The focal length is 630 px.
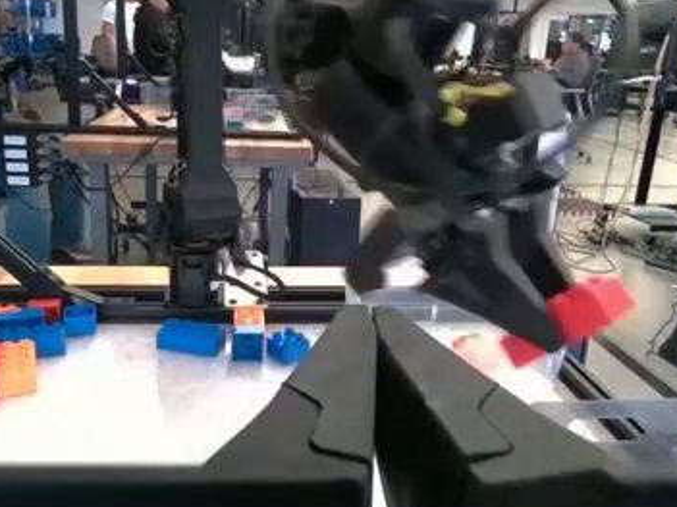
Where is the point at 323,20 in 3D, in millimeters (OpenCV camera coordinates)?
(-10, -144, 381)

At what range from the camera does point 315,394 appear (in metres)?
0.07

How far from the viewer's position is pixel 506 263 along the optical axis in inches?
12.99

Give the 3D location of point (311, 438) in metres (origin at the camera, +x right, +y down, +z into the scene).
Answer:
(-0.003, 0.018, 0.063)

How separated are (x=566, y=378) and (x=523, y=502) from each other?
61.8cm

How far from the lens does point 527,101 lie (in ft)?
1.07

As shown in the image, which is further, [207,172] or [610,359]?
[610,359]

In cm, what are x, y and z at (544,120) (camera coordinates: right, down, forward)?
(10.8, -7.0, 33.3)

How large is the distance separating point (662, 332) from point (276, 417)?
315.6 cm

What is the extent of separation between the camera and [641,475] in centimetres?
3.7

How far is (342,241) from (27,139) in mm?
1214

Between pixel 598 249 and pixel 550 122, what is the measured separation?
3.81 meters

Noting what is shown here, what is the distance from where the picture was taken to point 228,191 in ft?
2.14

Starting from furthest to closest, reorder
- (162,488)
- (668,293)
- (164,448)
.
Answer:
(668,293)
(164,448)
(162,488)

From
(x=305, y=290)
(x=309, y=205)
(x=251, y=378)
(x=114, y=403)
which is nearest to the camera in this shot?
(x=114, y=403)

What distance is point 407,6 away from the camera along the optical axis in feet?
1.08

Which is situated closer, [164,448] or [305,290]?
[164,448]

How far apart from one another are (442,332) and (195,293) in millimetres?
279

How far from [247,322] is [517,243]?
1.171 ft

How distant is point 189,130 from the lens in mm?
618

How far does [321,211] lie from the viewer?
2.45 metres

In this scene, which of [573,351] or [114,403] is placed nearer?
[114,403]

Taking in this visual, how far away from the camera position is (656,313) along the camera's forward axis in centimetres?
307.0
